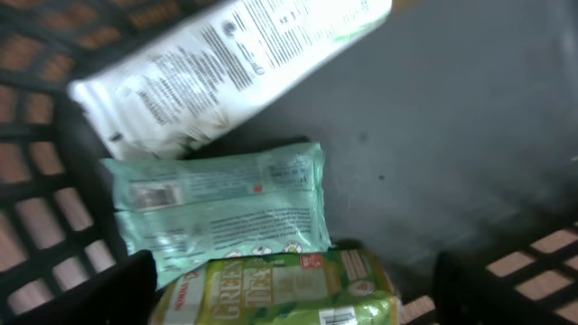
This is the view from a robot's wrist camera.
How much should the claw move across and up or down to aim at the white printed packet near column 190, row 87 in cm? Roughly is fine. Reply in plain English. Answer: The gripper is lined up with the white printed packet near column 190, row 87 once it moves 6cm to the left and 4cm up.
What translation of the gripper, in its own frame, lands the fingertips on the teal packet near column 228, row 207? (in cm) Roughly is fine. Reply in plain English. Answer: The hand-frame displacement from the fingertips to the teal packet near column 228, row 207 is 4cm to the left, 3cm down and 8cm forward.
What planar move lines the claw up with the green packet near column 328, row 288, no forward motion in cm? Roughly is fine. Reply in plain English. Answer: To point right at the green packet near column 328, row 288, I need to shift 2cm to the right and 7cm down.
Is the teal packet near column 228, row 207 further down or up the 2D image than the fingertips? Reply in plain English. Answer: The teal packet near column 228, row 207 is further up in the 2D image.
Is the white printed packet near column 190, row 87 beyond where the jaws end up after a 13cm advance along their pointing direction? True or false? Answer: false
